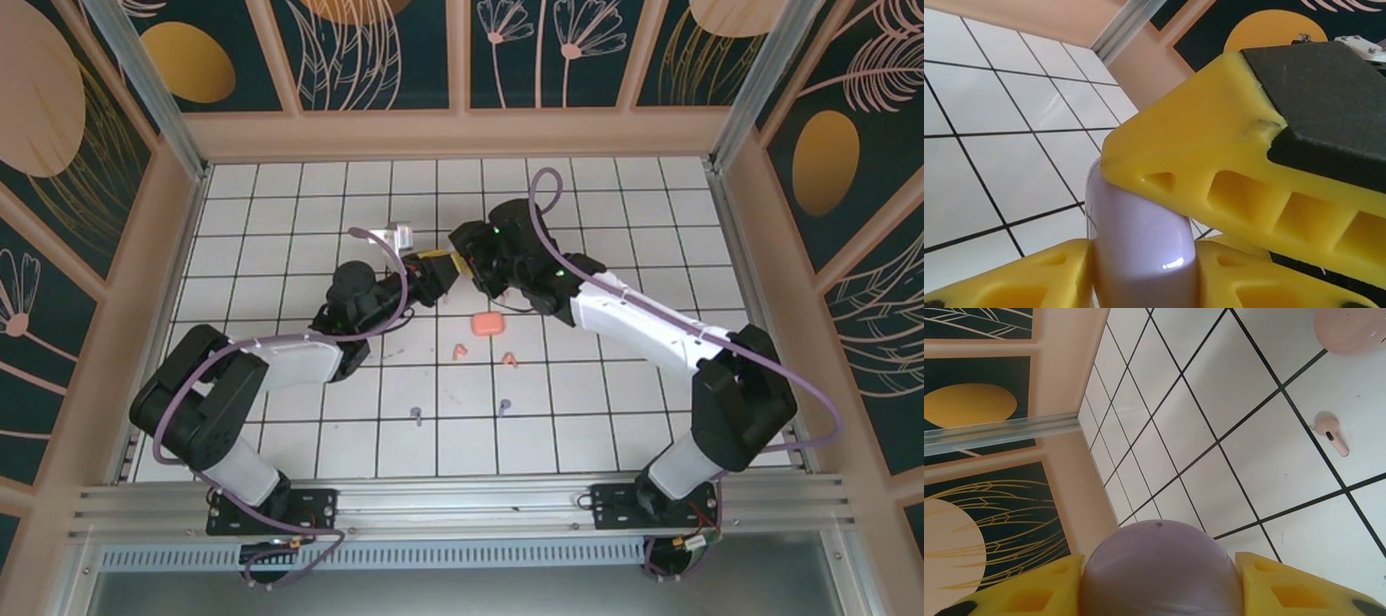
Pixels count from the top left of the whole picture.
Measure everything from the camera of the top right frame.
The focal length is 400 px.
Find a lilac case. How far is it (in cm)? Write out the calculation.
Position in the image: (1140, 273)
Edges: (1093, 260), (1195, 252)
Span in the image = sqrt((1195 - 1093)^2 + (260 - 252)^2) = 102 px
Physical span: about 2.0 cm
Depth = focal length * physical span / span in the image = 400 * 2.0 / 102 = 7.8 cm
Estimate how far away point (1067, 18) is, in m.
0.71
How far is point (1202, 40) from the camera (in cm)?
75.1
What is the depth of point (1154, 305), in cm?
7.4
